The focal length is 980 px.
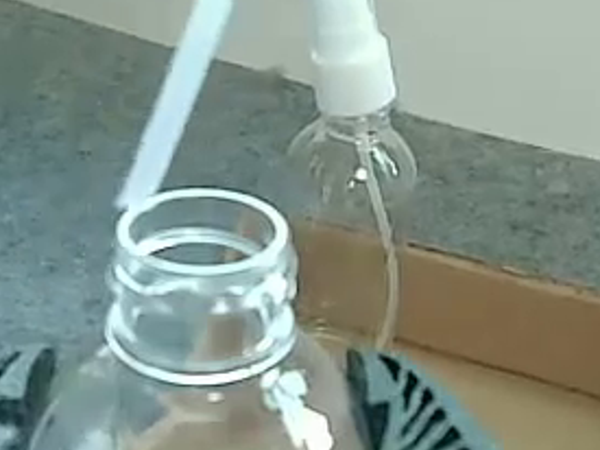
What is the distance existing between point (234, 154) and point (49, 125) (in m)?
0.093

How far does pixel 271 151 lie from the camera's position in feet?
1.532

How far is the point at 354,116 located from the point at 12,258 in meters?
0.172

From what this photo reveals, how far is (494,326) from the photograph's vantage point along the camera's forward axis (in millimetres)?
346

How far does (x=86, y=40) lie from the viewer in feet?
1.804

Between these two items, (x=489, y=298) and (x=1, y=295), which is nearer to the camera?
(x=489, y=298)

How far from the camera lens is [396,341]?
0.361 m

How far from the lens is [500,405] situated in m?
0.341

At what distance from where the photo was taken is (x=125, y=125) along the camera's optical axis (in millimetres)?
476

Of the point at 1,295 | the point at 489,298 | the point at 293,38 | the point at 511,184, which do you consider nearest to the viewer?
the point at 489,298

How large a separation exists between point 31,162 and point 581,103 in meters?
0.257

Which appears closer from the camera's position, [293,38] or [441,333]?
[441,333]

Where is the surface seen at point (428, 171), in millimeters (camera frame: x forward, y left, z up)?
(463, -60, 25)

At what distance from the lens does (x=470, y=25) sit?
0.473m

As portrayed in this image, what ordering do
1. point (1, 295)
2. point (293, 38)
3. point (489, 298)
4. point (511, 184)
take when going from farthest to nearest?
point (293, 38) > point (511, 184) > point (1, 295) > point (489, 298)

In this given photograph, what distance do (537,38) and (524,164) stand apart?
2.34 inches

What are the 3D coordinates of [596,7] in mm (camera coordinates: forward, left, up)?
(444, -131, 97)

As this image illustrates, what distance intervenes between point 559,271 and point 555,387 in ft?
0.235

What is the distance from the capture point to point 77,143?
0.459 metres

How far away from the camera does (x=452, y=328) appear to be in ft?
1.154

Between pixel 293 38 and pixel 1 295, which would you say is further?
pixel 293 38

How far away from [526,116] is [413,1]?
0.079m

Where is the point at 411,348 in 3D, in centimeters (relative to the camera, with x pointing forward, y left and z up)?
(35.7, -4.0, -4.4)
